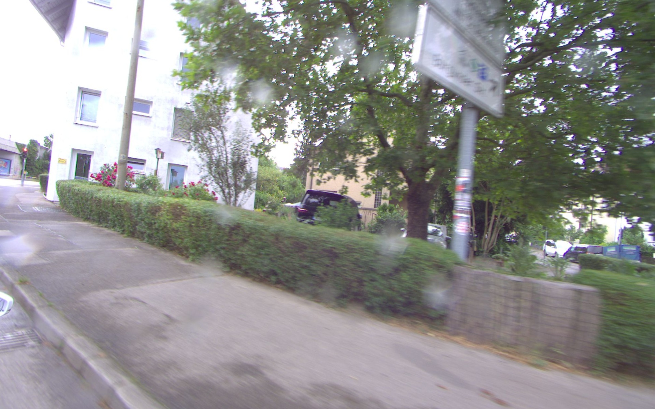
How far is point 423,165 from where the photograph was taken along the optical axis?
8697 mm

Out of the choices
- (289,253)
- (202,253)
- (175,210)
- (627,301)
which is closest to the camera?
(627,301)

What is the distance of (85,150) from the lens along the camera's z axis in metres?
15.5

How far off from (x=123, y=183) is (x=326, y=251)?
29.5ft

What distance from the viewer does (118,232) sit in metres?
8.72

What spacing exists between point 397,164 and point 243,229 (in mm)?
3660

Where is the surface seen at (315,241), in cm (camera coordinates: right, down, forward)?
(-19, 38, 478)

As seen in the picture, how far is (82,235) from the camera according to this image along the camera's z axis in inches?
310

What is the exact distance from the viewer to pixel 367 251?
439cm

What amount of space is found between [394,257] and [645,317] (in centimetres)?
258

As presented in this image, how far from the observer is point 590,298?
3641 mm

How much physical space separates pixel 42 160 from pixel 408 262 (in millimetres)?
84342

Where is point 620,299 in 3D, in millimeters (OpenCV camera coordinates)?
(3089, 880, 3572)

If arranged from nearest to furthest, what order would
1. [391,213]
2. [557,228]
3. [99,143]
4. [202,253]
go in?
[202,253]
[557,228]
[99,143]
[391,213]

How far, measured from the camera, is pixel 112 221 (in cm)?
909

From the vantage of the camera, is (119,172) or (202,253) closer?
(202,253)

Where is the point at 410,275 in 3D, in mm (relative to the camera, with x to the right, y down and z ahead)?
(1024, 745, 4235)

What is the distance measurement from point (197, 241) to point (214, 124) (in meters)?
4.74

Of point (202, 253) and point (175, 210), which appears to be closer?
point (202, 253)

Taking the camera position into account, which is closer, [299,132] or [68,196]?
[299,132]

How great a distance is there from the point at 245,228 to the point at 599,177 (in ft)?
24.1

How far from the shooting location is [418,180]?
781 cm

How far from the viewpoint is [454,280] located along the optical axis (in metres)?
4.20
